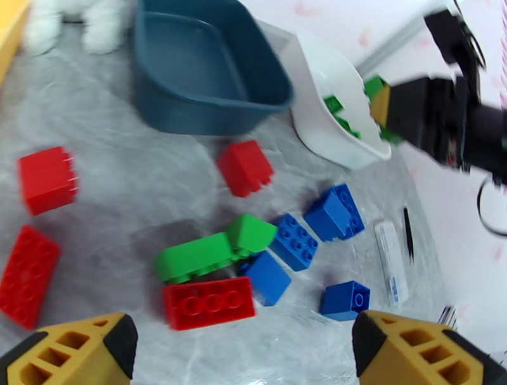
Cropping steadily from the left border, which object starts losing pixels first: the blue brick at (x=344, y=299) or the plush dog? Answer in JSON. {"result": "the plush dog"}
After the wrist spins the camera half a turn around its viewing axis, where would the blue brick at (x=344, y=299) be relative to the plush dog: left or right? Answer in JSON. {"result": "left"}
